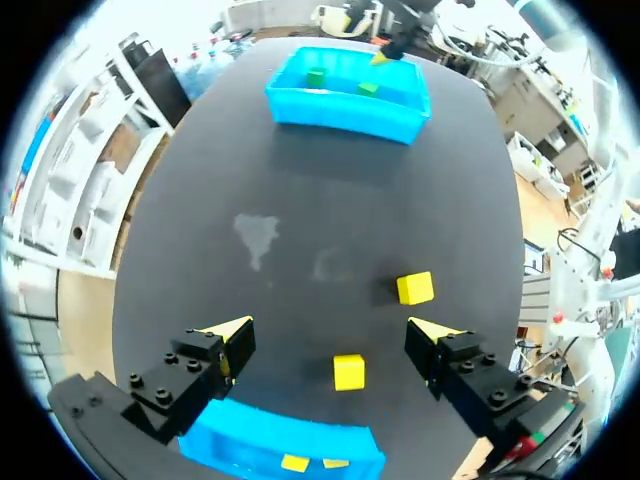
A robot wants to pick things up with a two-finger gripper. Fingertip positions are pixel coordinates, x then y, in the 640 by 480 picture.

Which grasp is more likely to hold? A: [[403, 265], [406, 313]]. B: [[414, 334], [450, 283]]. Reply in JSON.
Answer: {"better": "A", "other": "misses"}

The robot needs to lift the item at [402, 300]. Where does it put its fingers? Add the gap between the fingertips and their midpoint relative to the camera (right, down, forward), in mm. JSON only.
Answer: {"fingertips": [[392, 317], [435, 270]], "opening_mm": 79, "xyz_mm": [100, 57, 228]}

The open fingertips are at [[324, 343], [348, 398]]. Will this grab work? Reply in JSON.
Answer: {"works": true}

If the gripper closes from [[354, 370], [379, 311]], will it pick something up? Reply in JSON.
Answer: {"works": false, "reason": "finger_hits_object"}

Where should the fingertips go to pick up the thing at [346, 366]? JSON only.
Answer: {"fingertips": [[324, 370], [370, 367]]}

